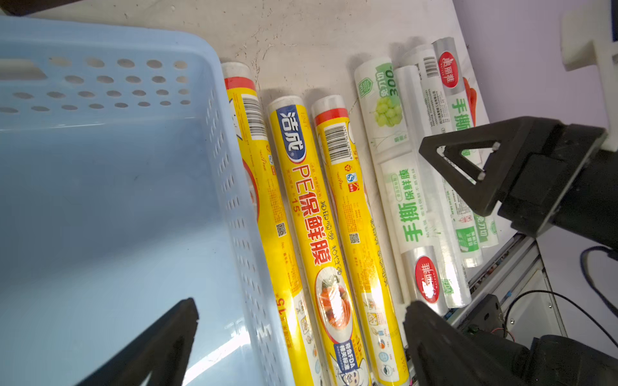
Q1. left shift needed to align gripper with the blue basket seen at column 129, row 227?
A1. Yes

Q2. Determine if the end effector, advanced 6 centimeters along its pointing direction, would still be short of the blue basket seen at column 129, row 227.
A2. Yes

